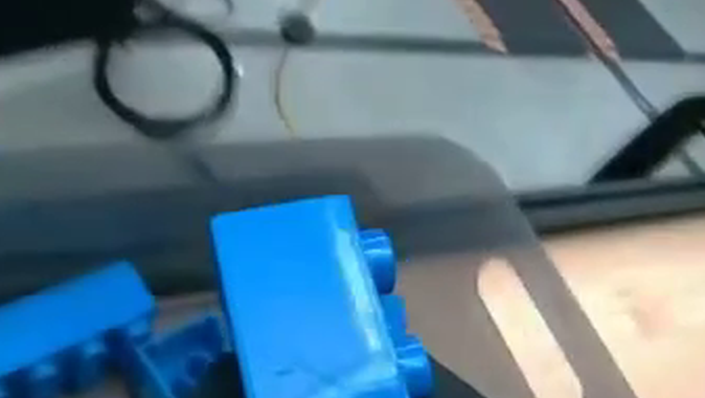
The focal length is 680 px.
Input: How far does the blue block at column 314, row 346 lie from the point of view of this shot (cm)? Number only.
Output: 7.8
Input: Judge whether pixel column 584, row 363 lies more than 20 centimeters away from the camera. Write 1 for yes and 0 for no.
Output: 1
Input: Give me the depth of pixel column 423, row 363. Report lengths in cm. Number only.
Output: 8.3
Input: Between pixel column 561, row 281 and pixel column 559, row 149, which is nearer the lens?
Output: pixel column 561, row 281
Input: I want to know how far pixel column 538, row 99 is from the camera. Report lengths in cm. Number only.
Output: 209.5
